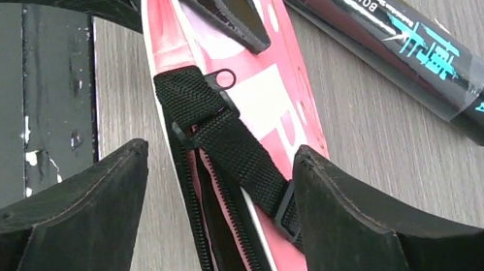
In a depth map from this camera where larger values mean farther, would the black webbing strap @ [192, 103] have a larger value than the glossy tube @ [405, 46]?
no
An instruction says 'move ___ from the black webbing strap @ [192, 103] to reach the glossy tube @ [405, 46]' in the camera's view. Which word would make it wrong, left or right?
left
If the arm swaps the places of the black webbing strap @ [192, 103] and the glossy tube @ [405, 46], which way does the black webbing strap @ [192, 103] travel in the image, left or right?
right
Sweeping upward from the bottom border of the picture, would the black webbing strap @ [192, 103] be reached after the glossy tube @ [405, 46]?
no
